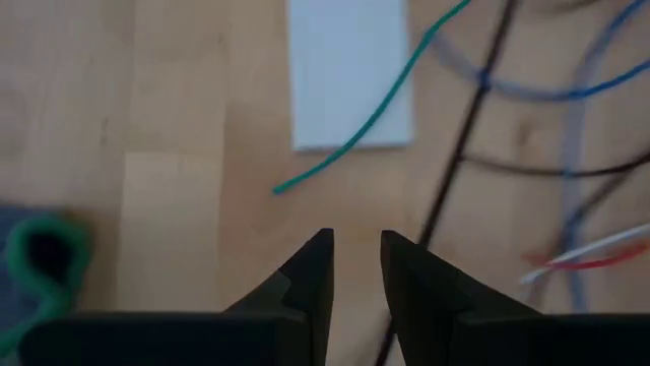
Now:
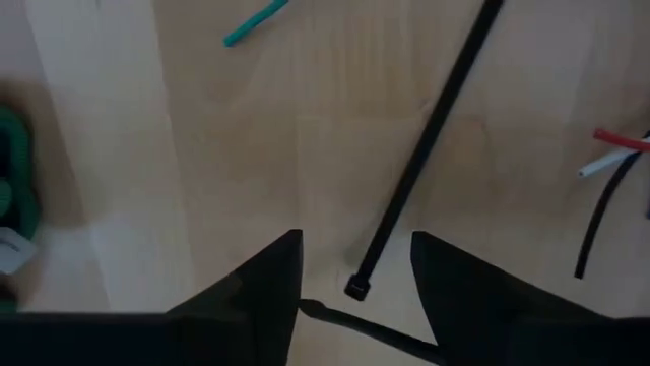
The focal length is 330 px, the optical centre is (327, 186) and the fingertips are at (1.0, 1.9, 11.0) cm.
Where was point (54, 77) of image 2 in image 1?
[130, 202]
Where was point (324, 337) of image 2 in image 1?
out of view
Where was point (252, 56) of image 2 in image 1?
[291, 201]
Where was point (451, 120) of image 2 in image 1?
[432, 247]
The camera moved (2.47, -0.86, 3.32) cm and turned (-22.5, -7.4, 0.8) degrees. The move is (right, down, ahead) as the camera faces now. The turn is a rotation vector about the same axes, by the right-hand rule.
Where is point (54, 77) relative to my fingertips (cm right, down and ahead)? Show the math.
Same point in image 1: (130, 202)
Lens distortion: small
Without the rotation = (130, 202) rotated by (22.5, 7.4, -0.8) degrees = (174, 74)
Shift in x = 174 - 54 = 120 px
Pixels from centre = 174 - 327 = -153 px
Depth = (focal length × move right - pixels from centre × move ahead) / shift = (330 × 2.47 - (-153) × 3.32) / 120 = (815.1 - (-507.96)) / 120 = 1323.06 / 120 = 11.0 cm
Right of the camera = (x - centre x) × depth / focal length = (54 - 327) × 11.0 / 330 = -9.1 cm
Down from the camera = (y - centre y) × depth / focal length = (77 - 186) × 11.0 / 330 = -3.6 cm
Offset = (right, down, depth) - fingertips = (-9.1, -3.6, 11.0) - (1.0, 1.9, 11.0) = (-10.1, -5.5, 0.0) cm
Between the fingers? no
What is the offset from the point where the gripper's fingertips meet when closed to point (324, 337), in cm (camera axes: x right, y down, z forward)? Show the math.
Same point in image 1: out of view, so can't triangulate
Depth by eye ≈ 13.0 cm
Right of the camera = (x - centre x) × depth / focal length = (324 - 327) × 13.0 / 330 = -0.1 cm
Down from the camera = (y - centre y) × depth / focal length = (337 - 186) × 13.0 / 330 = 5.9 cm
Offset = (right, down, depth) - fingertips = (-0.1, 5.9, 13.0) - (1.0, 1.9, 11.0) = (-1.1, 4.0, 2.0) cm
Between the fingers? no
